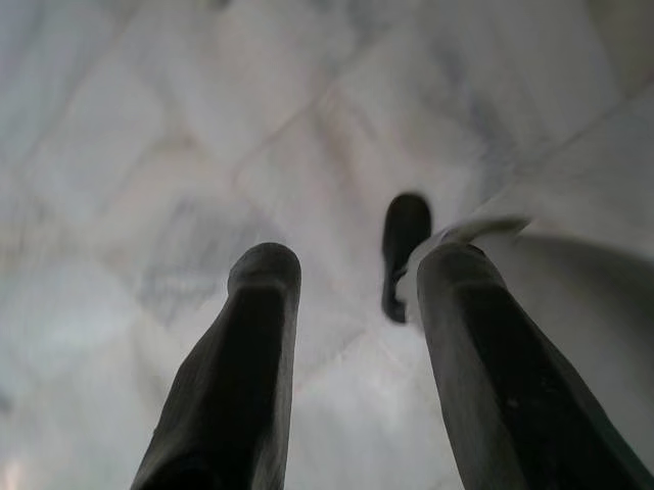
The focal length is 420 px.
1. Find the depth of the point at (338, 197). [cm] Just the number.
60.4
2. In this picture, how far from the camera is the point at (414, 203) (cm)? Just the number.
59.3
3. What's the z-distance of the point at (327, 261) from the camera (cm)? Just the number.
61.3
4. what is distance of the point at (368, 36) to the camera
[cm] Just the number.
58.4
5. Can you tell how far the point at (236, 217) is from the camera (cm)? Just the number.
61.7
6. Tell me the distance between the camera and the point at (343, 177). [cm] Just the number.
60.1
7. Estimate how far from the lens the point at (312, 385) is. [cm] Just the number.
63.4
